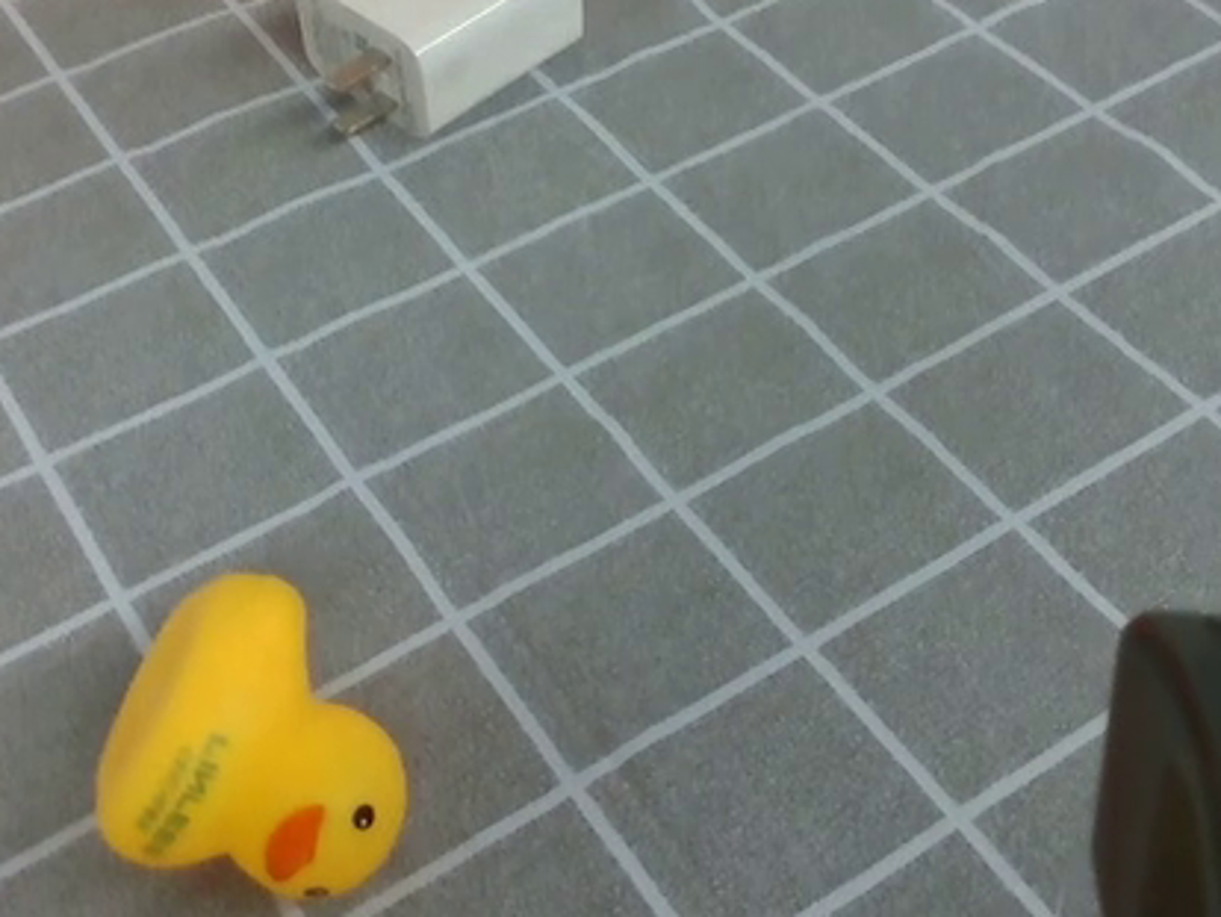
(1) Considering the gripper fingers open to 0.02 metres, is the yellow duck narrow enough to fit between them?
[a] No
[b] Yes
Solution: a
(2) Which way must the yellow duck move to be centred horizontally in the photo, right or left?
[a] left
[b] right
Solution: b
